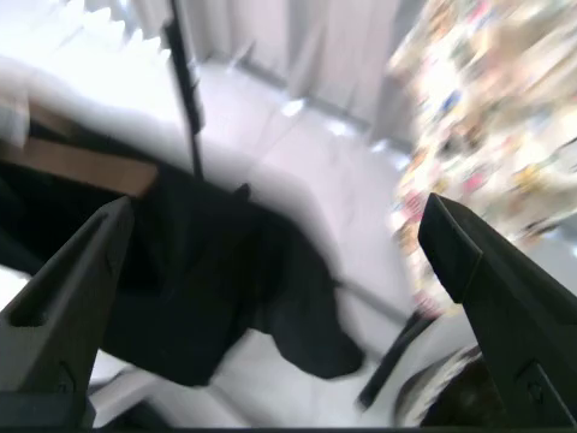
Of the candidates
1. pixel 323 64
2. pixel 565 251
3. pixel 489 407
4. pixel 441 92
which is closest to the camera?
pixel 441 92

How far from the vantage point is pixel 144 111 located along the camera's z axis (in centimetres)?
165.0

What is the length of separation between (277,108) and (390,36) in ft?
1.82

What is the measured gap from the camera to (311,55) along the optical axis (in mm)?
1542

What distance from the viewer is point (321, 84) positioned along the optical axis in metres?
1.64

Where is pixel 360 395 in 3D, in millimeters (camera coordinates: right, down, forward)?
(195, 494, 1094)

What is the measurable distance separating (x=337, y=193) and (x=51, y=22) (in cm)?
182.3

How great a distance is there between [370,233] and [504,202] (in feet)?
3.11

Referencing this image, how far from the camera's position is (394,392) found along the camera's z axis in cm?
109.6

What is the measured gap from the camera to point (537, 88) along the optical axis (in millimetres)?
402

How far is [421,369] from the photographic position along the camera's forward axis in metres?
1.12

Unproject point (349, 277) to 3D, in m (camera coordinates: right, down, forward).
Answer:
(0.192, 0.196, 1.282)

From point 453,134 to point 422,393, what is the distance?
1.515 feet

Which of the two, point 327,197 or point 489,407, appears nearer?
point 489,407

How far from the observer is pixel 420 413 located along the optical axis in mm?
680

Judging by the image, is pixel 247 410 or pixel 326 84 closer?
pixel 247 410

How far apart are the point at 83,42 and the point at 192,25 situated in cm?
66.1

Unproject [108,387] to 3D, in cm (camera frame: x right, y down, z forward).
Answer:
(-41.0, 39.2, 84.6)

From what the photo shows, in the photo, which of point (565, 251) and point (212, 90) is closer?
point (565, 251)

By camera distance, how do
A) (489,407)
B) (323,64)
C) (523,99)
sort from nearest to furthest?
(523,99) < (489,407) < (323,64)

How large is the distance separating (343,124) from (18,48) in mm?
1690

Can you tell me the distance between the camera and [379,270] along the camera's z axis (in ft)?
4.27

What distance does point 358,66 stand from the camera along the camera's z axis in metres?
1.49
